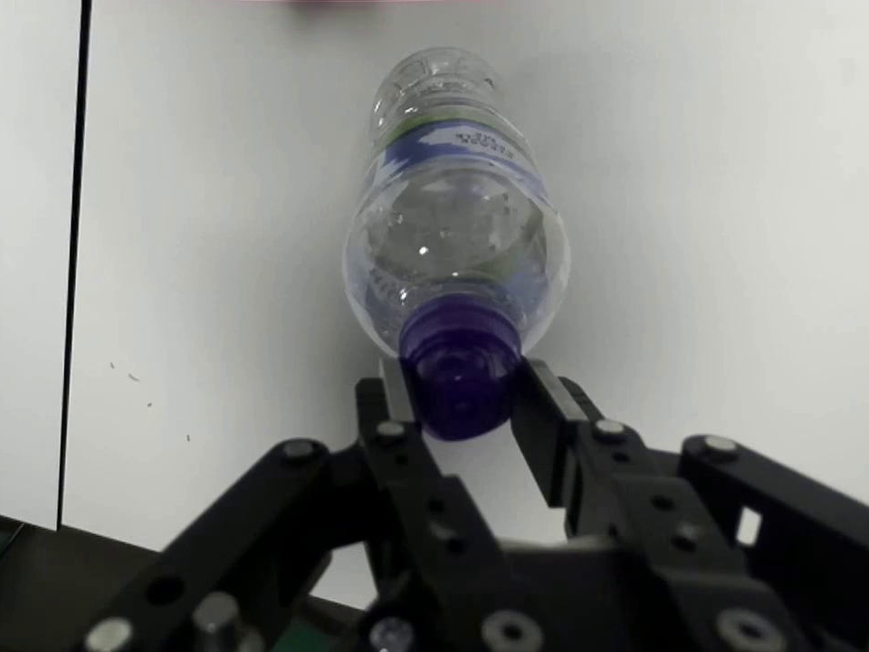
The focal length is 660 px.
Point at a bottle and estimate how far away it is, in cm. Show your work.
Location: (457, 227)
Edges: (345, 289), (548, 199)
Size in the image = sqrt((548 - 345)^2 + (289 - 199)^2) = 222 px
Physical size: about 6.7 cm
Distance from the camera = focal length * physical size / size in the image = 660 * 6.7 / 222 = 19.9 cm
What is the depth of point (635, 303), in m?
0.451
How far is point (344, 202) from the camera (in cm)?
43.6
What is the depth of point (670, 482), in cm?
10.3
